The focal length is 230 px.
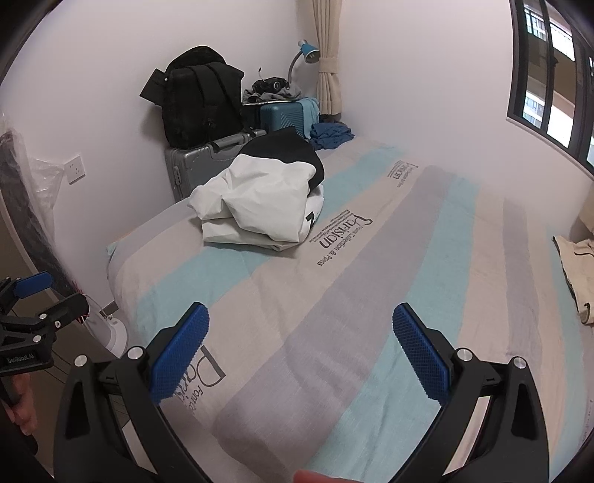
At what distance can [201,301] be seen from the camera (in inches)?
16.45

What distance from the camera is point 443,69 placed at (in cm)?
69.4

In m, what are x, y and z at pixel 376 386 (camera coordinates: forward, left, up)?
(0.302, -0.118, -0.230)

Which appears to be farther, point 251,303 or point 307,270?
point 307,270

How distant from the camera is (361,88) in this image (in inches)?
40.51

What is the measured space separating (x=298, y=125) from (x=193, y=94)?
0.57m

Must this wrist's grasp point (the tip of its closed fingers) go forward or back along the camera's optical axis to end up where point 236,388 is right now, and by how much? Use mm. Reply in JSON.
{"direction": "forward", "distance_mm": 168}

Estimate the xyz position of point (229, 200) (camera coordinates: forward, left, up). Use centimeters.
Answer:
(47.9, 16.1, 9.4)

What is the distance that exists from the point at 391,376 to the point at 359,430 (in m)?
0.10

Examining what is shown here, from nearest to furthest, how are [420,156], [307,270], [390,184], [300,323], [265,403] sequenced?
[265,403] < [300,323] < [307,270] < [390,184] < [420,156]

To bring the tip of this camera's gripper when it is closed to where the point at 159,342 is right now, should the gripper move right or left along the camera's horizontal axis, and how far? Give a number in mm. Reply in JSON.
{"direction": "left", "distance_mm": 57}

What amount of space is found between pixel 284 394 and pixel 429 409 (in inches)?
9.37

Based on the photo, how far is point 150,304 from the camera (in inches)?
15.61

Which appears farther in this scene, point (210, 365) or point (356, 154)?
point (356, 154)

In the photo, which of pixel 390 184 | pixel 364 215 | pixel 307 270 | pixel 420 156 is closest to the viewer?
pixel 307 270

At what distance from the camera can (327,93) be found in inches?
41.22

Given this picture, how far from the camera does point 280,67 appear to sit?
1.06 m

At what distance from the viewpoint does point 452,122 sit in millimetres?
824

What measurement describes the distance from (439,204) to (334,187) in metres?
0.42

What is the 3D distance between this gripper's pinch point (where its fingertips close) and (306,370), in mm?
263

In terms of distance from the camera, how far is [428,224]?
2.231 feet

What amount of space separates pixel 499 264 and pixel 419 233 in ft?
1.00

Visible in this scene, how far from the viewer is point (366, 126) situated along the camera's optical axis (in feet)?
3.77

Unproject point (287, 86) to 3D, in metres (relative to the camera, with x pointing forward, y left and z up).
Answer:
(1.007, 0.081, 0.826)

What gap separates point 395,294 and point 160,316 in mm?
495

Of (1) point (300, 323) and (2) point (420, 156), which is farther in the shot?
(2) point (420, 156)

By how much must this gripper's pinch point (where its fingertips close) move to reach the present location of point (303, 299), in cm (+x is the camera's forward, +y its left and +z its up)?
(31.5, 0.0, -7.5)
